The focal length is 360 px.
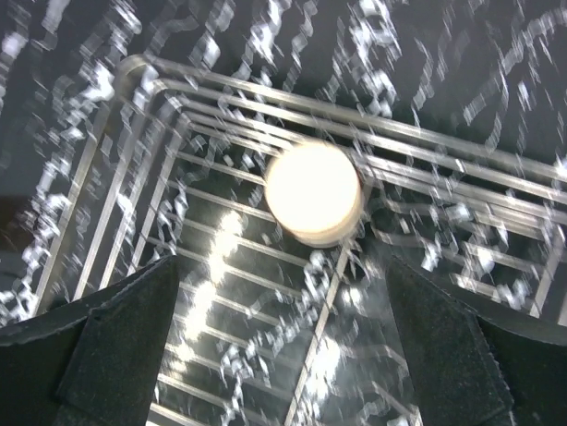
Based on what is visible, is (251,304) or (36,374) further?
(251,304)

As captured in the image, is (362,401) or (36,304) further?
(36,304)

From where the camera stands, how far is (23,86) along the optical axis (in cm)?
41.8

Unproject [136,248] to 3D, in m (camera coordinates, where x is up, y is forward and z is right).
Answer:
(-0.037, 0.384, -0.156)

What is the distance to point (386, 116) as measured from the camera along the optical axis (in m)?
0.36

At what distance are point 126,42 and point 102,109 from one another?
7.9 cm

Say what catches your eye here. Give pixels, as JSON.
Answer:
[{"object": "brown band", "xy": [313, 194]}]

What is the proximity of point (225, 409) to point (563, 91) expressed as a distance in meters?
0.45

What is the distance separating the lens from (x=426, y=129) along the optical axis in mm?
354

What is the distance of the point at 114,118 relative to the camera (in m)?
0.40

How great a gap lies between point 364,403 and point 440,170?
9.30 inches

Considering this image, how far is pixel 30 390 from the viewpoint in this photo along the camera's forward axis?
0.06 m

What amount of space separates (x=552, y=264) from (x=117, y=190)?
44.0 centimetres

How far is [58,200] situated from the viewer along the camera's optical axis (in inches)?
15.77

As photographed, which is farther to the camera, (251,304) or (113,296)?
(251,304)

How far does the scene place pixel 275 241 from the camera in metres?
0.36

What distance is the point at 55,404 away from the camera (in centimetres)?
7.0

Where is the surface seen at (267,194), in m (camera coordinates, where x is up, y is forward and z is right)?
(0.013, 0.255, -0.011)
